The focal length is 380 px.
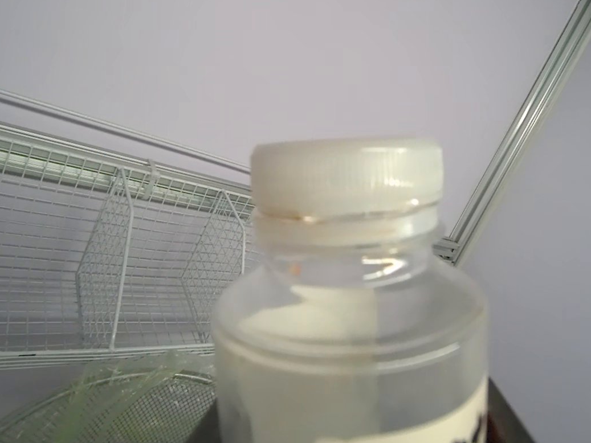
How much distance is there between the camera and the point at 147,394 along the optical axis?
35.3 cm

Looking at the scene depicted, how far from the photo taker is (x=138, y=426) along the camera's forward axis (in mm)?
363

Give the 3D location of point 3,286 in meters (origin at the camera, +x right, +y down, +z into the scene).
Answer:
(-0.294, 0.059, 0.450)

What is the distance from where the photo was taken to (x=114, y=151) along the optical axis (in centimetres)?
42.0

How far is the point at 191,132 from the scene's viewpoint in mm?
444

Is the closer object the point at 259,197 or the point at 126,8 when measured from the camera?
the point at 259,197

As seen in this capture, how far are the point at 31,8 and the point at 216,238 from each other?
29.1 cm

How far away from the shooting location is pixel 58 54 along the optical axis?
1.183ft

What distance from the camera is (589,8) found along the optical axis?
0.625m

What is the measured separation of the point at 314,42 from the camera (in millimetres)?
453

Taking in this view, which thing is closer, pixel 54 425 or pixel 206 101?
pixel 54 425

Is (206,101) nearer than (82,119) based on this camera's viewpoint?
No

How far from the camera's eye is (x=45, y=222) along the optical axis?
0.435m

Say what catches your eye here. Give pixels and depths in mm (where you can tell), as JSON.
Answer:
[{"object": "clear bottle", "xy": [346, 320]}, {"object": "bin", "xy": [62, 438], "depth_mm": 323}]

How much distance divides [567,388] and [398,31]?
609 mm

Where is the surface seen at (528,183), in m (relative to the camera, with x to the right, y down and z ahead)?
(0.461, -0.070, 0.700)

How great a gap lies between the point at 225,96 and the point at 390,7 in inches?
9.52

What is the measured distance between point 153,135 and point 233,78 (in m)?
0.103
